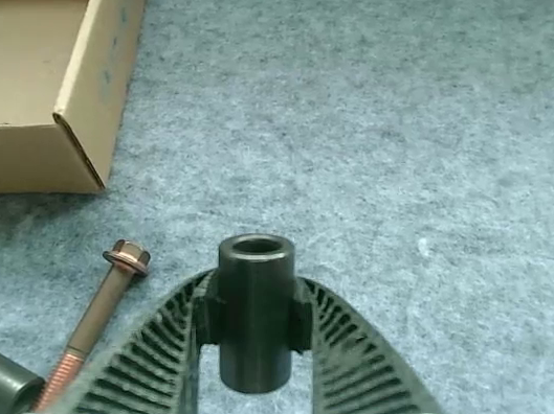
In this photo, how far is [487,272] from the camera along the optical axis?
8.13 inches

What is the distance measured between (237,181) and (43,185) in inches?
3.47

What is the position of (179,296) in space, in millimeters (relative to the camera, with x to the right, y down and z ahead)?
(-23, 21, 112)

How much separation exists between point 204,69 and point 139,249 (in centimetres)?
11.8

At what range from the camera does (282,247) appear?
4.40 inches

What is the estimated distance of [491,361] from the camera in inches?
7.42

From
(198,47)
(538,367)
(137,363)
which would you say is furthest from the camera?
(198,47)

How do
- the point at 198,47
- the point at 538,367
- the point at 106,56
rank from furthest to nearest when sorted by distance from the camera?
the point at 198,47
the point at 106,56
the point at 538,367

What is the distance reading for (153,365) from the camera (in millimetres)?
91

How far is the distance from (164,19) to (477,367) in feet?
0.818

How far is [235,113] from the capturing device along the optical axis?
0.249m

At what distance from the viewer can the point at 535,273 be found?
0.678 ft

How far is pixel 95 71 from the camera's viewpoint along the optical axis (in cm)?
20.5

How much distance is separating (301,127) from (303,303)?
5.86 inches

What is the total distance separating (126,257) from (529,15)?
0.899 feet

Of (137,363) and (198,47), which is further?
(198,47)

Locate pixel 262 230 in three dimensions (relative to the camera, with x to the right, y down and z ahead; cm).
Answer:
(-0.7, 1.1, 21.6)

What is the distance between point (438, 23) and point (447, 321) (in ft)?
0.600

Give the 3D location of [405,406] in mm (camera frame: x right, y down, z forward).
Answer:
(22, 34, 81)

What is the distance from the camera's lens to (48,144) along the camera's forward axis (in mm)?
188

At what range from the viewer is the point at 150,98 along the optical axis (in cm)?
25.4

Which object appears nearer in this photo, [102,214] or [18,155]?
[18,155]
